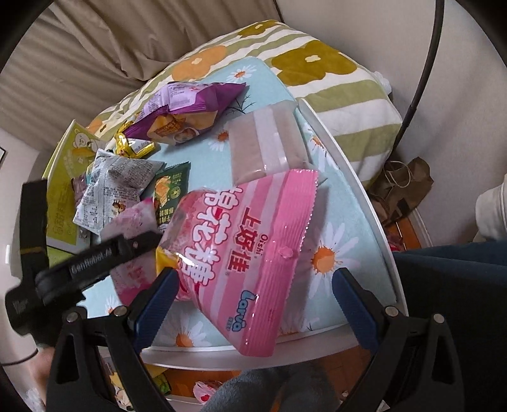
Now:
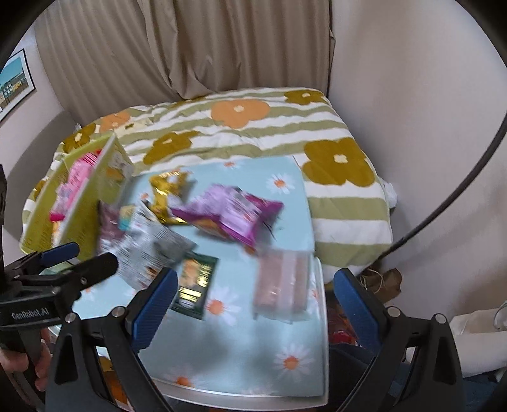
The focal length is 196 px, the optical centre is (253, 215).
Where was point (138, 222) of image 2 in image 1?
[96, 164]
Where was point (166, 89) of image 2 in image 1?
[125, 82]
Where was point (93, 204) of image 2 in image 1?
[66, 184]
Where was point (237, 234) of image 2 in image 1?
[187, 109]
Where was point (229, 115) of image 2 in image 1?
[189, 70]
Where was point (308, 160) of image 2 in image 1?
[280, 71]
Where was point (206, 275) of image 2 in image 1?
[177, 183]
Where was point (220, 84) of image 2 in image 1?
[173, 52]
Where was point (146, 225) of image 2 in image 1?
[103, 161]
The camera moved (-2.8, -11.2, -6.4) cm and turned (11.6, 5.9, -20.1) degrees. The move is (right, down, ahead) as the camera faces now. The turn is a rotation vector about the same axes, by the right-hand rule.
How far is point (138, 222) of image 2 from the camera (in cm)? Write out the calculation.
In image 1: (96, 164)
Lens distortion: too large to triangulate
Estimated depth ≈ 25.0 cm
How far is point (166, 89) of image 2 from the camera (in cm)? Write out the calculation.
In image 1: (125, 82)
Lens distortion: too large to triangulate
Estimated depth ≈ 107.7 cm
